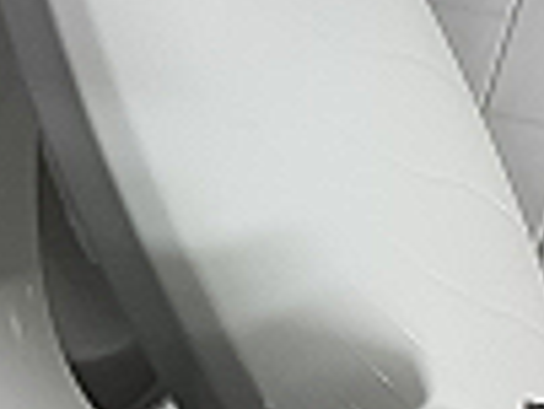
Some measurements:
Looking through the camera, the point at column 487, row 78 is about 41.4 cm away.
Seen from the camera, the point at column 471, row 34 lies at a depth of 41.7 cm.
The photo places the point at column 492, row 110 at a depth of 41.4 cm.
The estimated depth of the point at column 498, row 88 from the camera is 41.0 cm.
